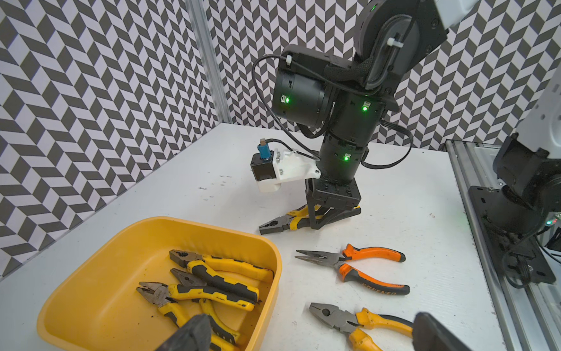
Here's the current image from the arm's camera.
From the viewpoint of this photo, the boxed pliers @ [213, 283] is 30 cm away.
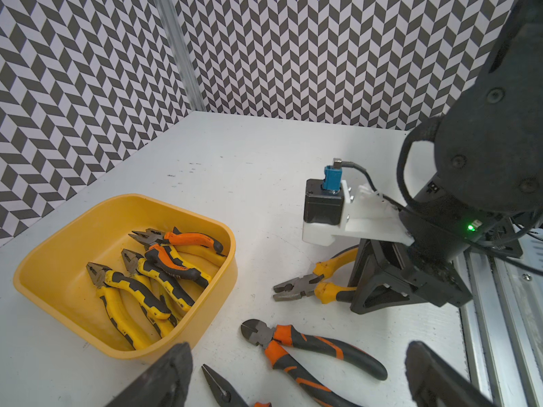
From the viewpoint of this photo, the spot at [96, 365] is 26 cm away.
